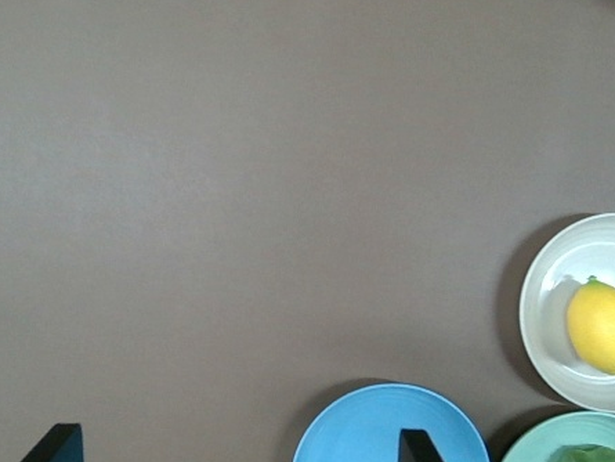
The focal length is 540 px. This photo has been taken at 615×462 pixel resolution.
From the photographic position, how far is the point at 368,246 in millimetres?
551

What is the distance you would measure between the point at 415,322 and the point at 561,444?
19.3cm

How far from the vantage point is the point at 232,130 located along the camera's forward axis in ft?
1.79

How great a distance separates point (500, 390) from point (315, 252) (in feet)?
0.78

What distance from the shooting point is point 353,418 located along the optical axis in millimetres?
536

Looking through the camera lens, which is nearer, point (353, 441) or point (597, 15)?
point (353, 441)

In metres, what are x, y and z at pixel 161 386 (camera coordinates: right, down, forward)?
(-0.148, 0.157, 0.527)

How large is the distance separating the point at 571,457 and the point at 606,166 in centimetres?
30.0

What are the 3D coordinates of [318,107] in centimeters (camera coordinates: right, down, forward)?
(1.1, -12.6, 55.3)

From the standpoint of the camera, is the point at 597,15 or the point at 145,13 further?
the point at 597,15

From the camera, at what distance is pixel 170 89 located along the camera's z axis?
54.1 cm

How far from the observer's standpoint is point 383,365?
547 mm

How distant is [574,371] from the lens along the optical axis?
0.55 m

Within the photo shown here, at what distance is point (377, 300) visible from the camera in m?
0.55

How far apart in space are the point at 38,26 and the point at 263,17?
0.23 m

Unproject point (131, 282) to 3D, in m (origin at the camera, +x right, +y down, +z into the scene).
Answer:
(-0.177, 0.052, 0.530)

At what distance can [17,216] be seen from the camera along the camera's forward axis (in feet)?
1.72

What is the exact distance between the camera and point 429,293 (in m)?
0.55

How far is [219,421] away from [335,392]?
0.398 ft

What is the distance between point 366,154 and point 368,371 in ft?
0.73
